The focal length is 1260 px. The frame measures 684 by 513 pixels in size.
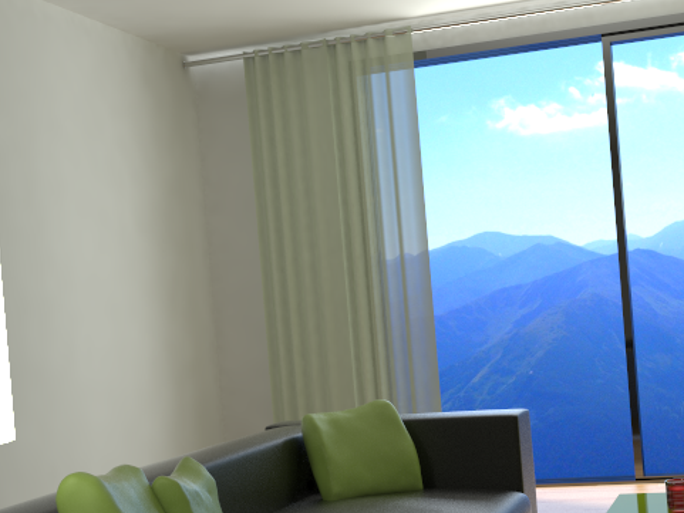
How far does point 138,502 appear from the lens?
10.1ft

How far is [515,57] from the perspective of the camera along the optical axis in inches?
515

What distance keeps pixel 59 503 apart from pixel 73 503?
0.11ft

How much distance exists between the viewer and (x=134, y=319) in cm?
661

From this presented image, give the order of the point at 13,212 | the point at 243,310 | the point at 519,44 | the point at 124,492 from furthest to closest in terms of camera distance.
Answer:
1. the point at 243,310
2. the point at 519,44
3. the point at 13,212
4. the point at 124,492

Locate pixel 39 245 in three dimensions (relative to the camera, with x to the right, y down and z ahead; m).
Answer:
(-1.39, -0.05, 5.83)

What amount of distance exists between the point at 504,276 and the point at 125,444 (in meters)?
7.21

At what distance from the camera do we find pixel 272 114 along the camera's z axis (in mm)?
7342

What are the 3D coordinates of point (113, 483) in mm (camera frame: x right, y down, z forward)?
(-545, 542, 2989)

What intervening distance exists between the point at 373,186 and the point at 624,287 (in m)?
1.50

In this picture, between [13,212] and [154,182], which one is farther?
[154,182]

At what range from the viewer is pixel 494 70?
1310 cm

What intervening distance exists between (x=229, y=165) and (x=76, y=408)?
82.0 inches

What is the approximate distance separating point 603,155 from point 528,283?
1507mm

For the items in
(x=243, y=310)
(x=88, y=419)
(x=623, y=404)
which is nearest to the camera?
(x=88, y=419)

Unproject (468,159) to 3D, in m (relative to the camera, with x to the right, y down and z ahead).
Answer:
(1.31, -0.99, 13.06)

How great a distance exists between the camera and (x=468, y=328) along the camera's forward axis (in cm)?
1297

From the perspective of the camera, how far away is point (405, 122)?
278 inches

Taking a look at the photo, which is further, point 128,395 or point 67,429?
point 128,395

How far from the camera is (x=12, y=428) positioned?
239cm

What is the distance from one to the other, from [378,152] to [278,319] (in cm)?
111

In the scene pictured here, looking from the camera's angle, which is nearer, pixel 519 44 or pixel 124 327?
pixel 124 327

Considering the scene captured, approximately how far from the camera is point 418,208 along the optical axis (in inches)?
276
